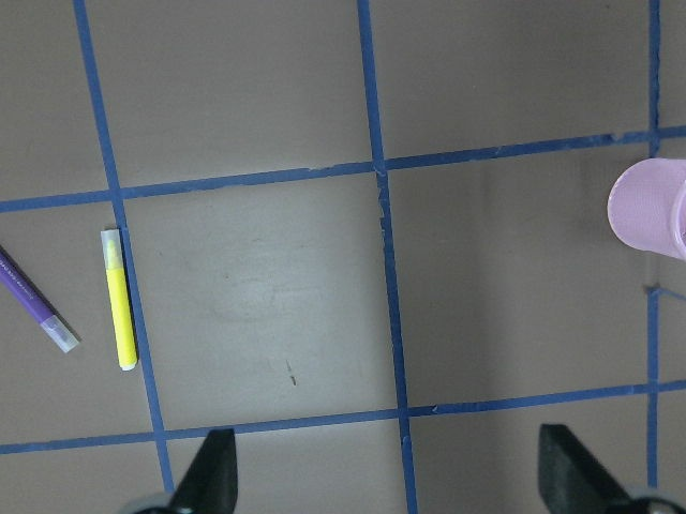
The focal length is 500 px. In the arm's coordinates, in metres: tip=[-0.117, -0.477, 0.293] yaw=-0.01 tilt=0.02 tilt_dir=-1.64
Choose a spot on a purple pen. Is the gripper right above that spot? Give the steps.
Purple pen: at (17, 284)
Where the gripper would land: (362, 276)
Error right in the image ≈ -0.317 m
Error up in the image ≈ 0.000 m
Image right, in the arm's axes = (cos(yaw), sin(yaw)) = (cos(-0.01), sin(-0.01)) = (1.000, -0.010)
Image up, in the arm's axes = (-sin(yaw), cos(yaw)) = (0.010, 1.000)
Move = error right · image right + error up · image up = -0.317 · (1.000, -0.010) + 0.000 · (0.010, 1.000) = (-0.317, 0.003) m
Target = tip + move = (-0.117, -0.477) + (-0.317, 0.003) = (-0.434, -0.474) m
Length of the move = √((-0.317)² + 0.003²) = 0.317 m
Lined up (within 0.02 m)? 0.317 ≥ 0.02, so no
